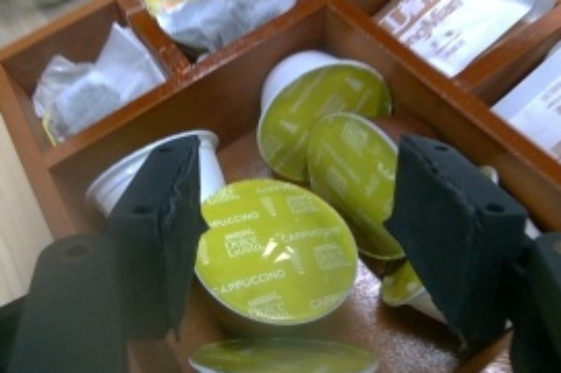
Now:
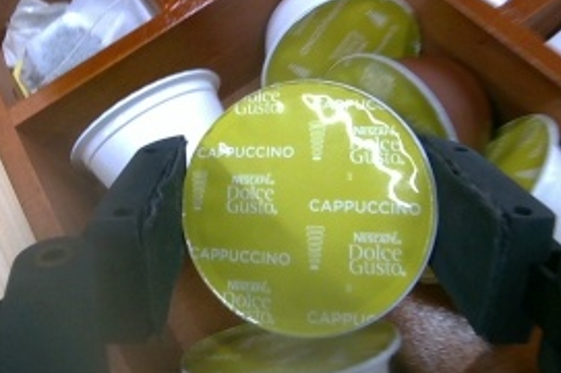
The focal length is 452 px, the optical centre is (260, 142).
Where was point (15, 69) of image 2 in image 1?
[44, 119]
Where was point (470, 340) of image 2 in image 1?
[437, 363]
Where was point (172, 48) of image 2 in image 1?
[182, 105]
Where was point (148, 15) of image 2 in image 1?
[162, 77]
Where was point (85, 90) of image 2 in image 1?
[108, 139]
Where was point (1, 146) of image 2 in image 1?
[35, 185]
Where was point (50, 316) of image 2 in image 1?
on the gripper
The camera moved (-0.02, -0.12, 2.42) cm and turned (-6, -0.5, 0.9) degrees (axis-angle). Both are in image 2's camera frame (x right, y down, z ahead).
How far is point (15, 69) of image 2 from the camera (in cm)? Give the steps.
In image 1: (44, 119)
Lens distortion: small
Corrected for the turn = (44, 119) rotated by (6, 0.5, -0.9) degrees = (46, 75)
Parallax in x = 46 − 15 = 31 px
Pixels from centre = 46 − 260 = -214 px
Depth = (focal length × move right − pixels from centre × move ahead) ÷ parallax = (452 × (-0.02) − (-214) × 2.42) ÷ 31 = (-9.04 − (-517.88)) ÷ 31 = 508.84 ÷ 31 = 16.4 cm
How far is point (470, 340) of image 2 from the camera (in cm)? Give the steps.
In image 1: (437, 363)
Lens distortion: small
Corrected for the turn = (437, 363) rotated by (6, 0.5, -0.9) degrees = (437, 305)
Parallax in y = 305 − 340 = -35 px
Pixels from centre = 305 − 142 = 163 px
Depth = (focal length × move down − pixels from centre × move ahead) ÷ parallax = (452 × (-0.12) − 163 × 2.42) ÷ (-35) = (-54.24 − 394.46) ÷ (-35) = -448.7 ÷ (-35) = 12.8 cm
